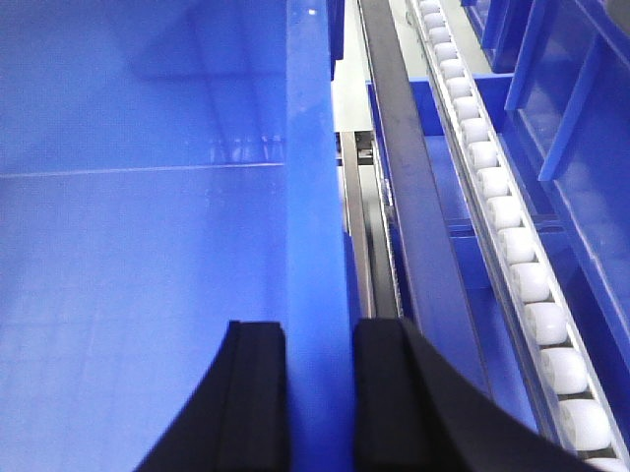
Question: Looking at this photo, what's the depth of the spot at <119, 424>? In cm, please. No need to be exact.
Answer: ~26 centimetres

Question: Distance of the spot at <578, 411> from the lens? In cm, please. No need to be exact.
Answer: ~32 centimetres

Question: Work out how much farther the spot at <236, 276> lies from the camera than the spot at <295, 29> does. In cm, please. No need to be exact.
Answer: ~10 centimetres

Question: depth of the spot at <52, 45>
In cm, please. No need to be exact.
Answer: ~26 centimetres

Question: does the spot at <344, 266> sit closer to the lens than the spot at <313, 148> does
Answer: yep

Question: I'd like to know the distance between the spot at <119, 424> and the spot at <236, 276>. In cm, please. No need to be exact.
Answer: ~10 centimetres

